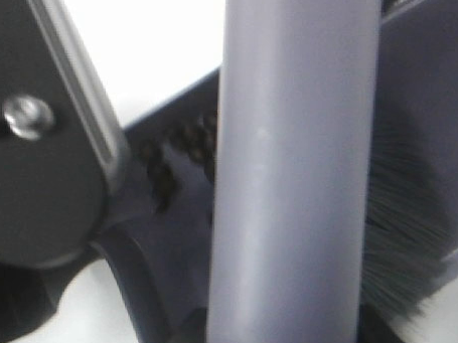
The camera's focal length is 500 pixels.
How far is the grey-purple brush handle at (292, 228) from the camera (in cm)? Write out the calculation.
Real size ≈ 2.9 cm
Endpoints: (214, 224), (363, 233)
Size in the image = √((363 - 214)² + (233 - 224)²) = 149 px
Depth = focal length × real size / size in the image = 500 × 2.9 / 149 = 9.7 cm
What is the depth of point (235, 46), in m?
0.095
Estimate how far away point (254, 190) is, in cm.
9.1
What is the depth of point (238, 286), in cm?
9.2
